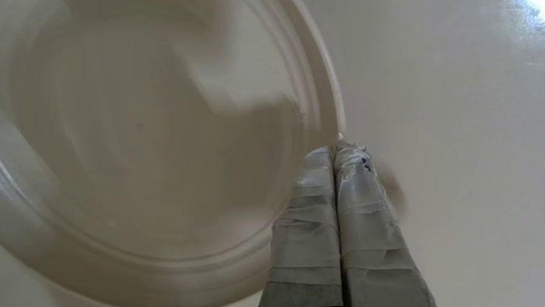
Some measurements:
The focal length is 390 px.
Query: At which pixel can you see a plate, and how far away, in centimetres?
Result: (125, 140), 19.7 cm
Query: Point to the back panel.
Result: I don't see the back panel anywhere in the frame.
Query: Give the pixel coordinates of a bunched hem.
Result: No bunched hem in view, so I can't say.
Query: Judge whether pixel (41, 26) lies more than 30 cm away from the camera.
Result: No.
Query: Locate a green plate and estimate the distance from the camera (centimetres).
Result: The camera can't see the green plate from here.
